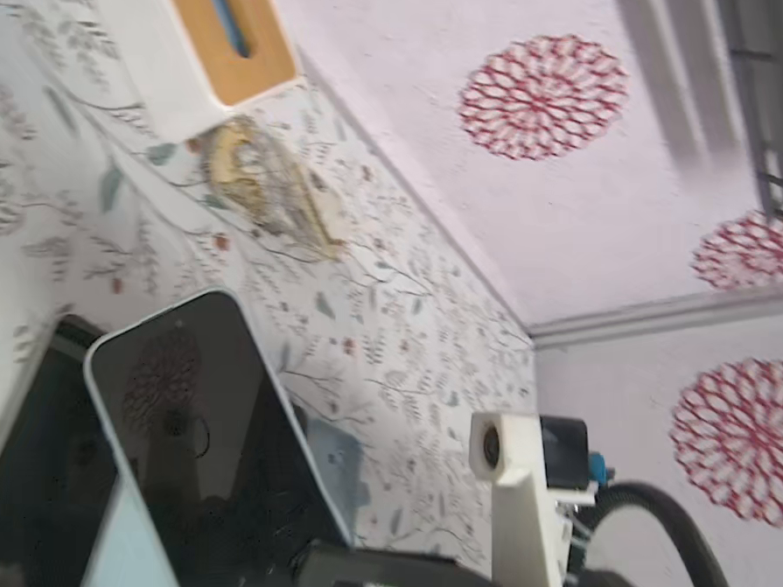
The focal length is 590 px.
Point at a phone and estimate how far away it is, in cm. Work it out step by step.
Pixel: (241, 438)
Edges: (148, 527), (311, 458)
Span in the image = √((311 - 148)² + (527 - 458)²) = 177 px
True span ≈ 7.9 cm
Distance = focal length × true span / span in the image = 590 × 7.9 / 177 = 26.3 cm
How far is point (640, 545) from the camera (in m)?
0.82
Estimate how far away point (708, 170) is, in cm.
69.9
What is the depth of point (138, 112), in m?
0.39
